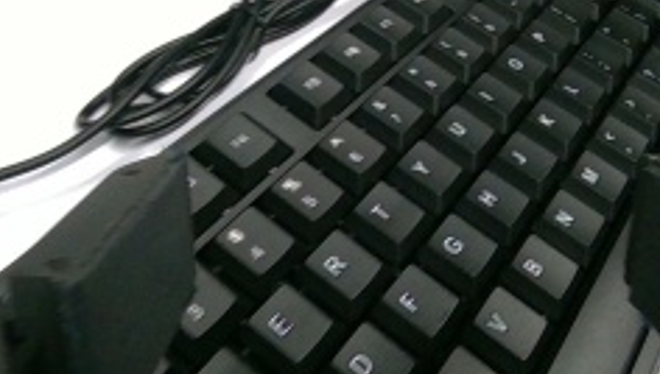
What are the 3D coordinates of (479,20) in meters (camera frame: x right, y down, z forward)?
(0.051, -0.057, 0.201)

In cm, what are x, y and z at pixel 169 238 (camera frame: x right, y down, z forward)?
(-2.3, 0.7, 9.1)

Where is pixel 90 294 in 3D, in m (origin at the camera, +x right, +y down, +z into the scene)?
(-0.026, 0.011, 0.067)

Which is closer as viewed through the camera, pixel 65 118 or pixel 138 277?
pixel 138 277

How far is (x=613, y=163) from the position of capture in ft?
0.572

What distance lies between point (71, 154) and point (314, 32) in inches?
3.67

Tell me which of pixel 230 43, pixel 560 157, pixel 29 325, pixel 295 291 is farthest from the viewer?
pixel 230 43

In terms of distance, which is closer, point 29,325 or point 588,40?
point 29,325

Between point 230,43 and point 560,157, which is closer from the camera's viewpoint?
point 560,157

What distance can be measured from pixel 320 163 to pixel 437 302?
0.048 meters

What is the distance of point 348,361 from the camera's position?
0.130 m

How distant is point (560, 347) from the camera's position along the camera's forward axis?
0.141 metres

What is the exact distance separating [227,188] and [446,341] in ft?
0.207

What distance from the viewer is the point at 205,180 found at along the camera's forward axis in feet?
0.491

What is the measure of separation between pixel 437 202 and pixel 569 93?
0.066m

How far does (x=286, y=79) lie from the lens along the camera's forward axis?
0.173m

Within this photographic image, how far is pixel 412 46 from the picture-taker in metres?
0.194

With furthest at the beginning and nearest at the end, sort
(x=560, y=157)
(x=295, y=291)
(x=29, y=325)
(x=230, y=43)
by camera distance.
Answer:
1. (x=230, y=43)
2. (x=560, y=157)
3. (x=295, y=291)
4. (x=29, y=325)

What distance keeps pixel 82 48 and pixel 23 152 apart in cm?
4.4

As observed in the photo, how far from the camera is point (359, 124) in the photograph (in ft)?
0.565

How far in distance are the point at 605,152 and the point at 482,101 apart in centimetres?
3.9

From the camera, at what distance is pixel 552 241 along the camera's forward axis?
157 millimetres

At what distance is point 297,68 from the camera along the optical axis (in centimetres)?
17.5
